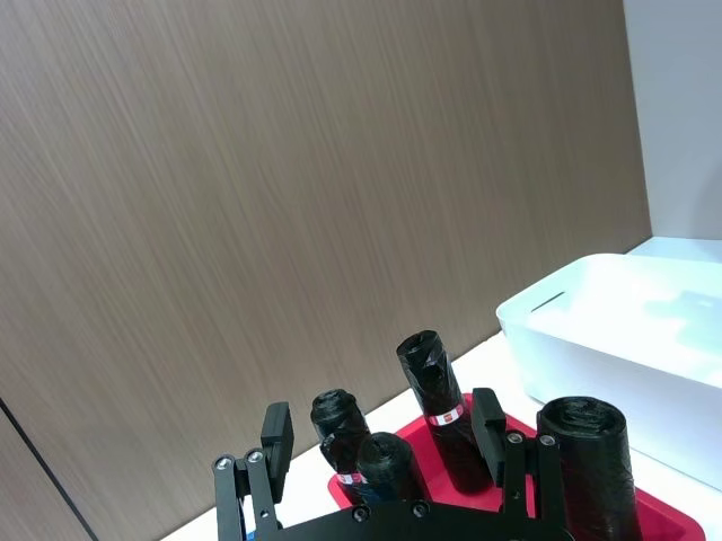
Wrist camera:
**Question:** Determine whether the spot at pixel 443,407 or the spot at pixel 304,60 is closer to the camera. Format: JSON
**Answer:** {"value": "spot at pixel 443,407"}

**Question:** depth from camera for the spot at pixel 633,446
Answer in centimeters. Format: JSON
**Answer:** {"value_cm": 42.6}

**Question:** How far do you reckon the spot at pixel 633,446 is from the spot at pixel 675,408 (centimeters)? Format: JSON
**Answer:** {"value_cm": 9.3}

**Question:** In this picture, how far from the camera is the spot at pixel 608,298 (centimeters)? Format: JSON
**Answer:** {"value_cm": 58.8}

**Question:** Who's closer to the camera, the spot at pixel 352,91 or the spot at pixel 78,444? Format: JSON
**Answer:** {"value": "spot at pixel 78,444"}

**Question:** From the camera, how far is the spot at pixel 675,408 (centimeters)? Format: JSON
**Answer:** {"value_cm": 35.5}

